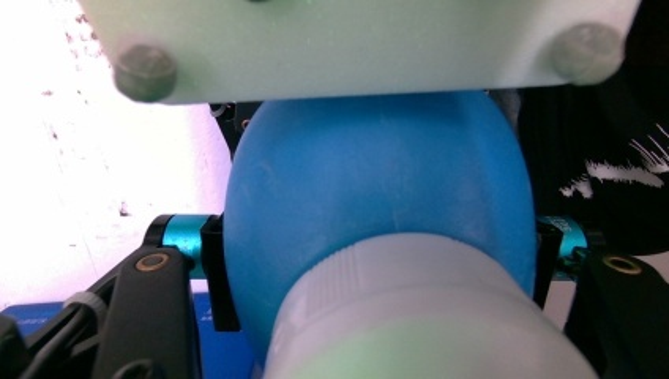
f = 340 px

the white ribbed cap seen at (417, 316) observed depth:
2.1 in
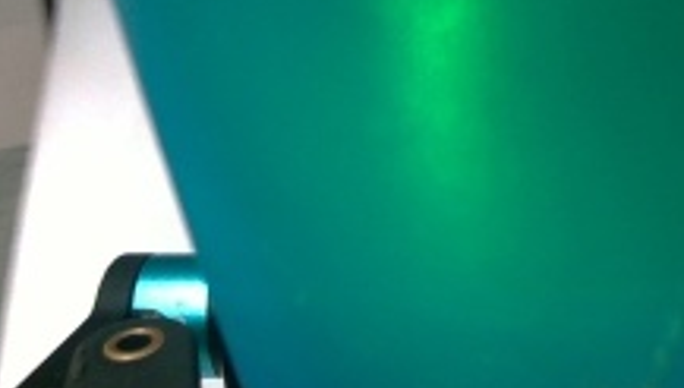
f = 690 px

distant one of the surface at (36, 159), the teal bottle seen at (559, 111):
the surface at (36, 159)
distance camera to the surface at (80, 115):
11.8 in
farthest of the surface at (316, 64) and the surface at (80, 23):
the surface at (80, 23)
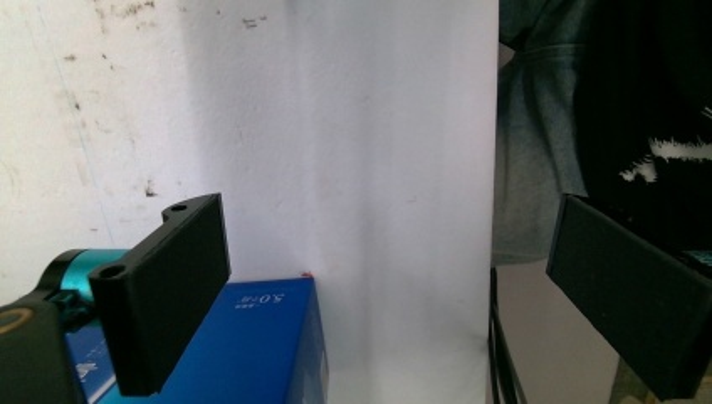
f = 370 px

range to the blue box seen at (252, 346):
8.7 in
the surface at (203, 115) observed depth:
10.2 in
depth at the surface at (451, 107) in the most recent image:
10.1 in
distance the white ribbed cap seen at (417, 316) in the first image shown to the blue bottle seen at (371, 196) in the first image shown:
1.1 in
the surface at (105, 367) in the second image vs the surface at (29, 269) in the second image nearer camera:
the surface at (105, 367) in the second image
